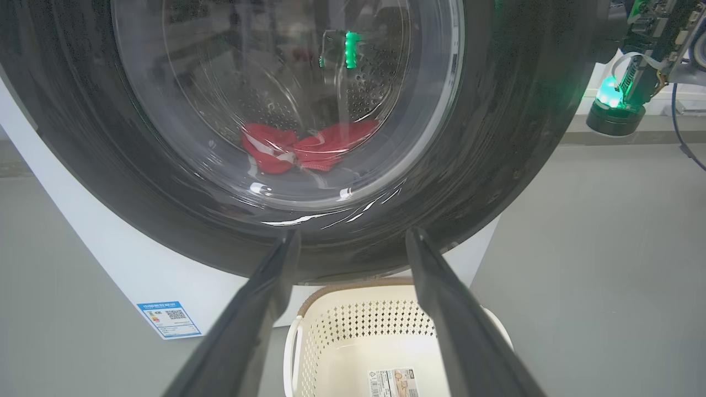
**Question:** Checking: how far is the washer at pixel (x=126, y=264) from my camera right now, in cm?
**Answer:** 36.2 centimeters

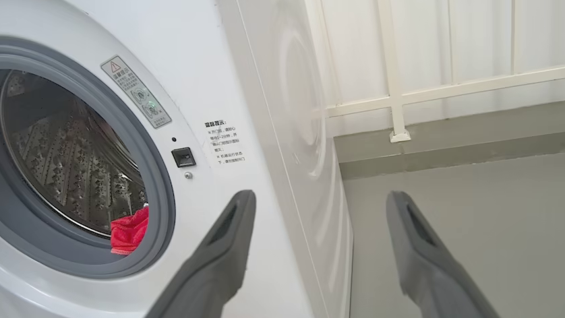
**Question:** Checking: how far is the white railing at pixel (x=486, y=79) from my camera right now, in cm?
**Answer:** 101.2 centimeters

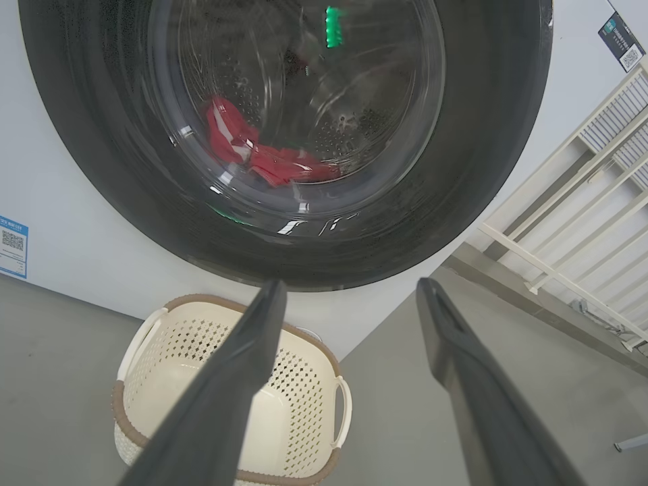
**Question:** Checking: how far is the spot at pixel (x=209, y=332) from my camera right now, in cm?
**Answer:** 53.9 centimeters

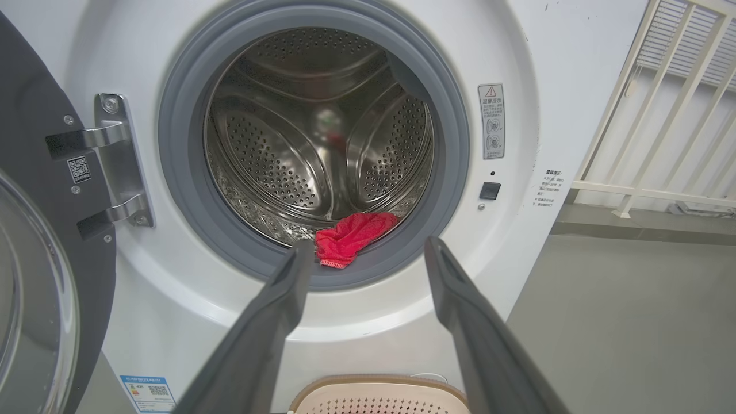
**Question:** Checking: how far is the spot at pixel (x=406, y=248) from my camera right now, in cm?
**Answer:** 37.0 centimeters

